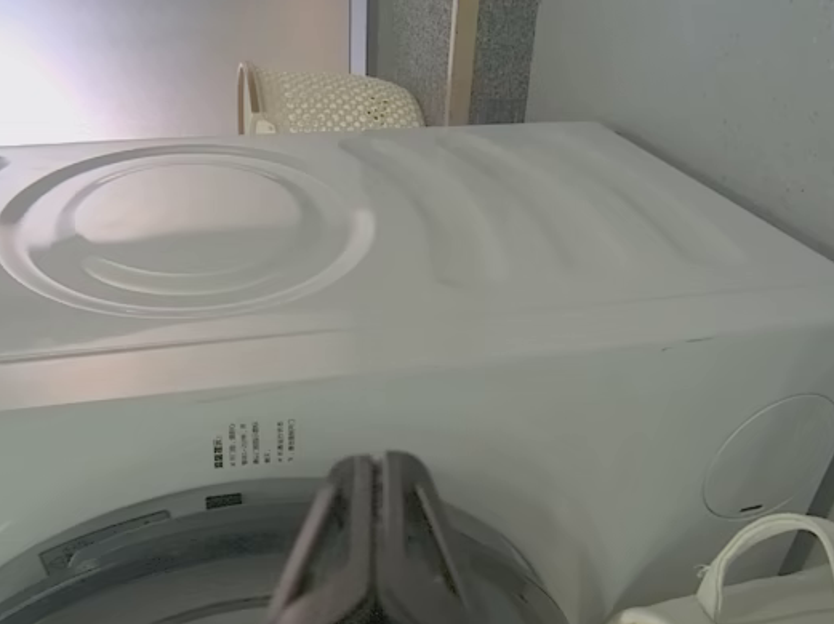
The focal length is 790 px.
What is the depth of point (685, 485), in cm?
51.1
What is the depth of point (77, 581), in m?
0.415
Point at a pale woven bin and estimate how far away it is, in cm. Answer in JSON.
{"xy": [293, 100], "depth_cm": 93.5}
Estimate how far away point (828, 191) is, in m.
0.557
